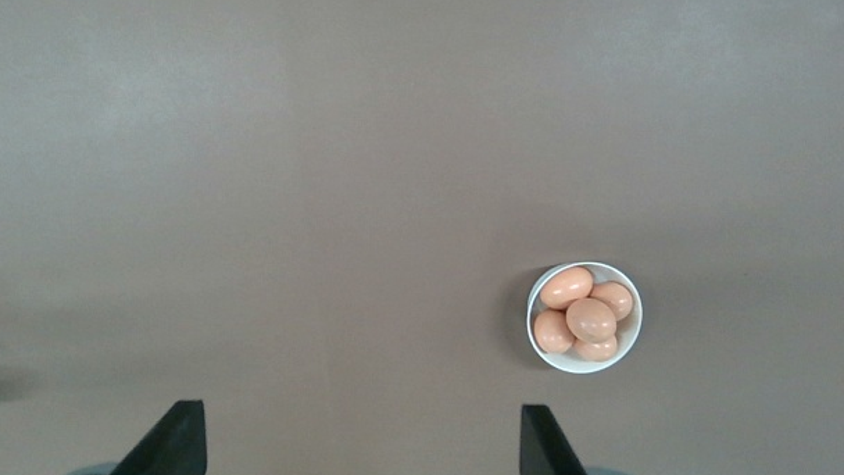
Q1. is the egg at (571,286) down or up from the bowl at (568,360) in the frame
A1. up

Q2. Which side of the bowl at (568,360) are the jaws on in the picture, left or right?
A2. left

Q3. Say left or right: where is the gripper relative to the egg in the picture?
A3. left

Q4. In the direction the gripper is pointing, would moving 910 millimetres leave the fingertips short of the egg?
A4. no

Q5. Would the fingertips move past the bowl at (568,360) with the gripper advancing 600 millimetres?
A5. yes

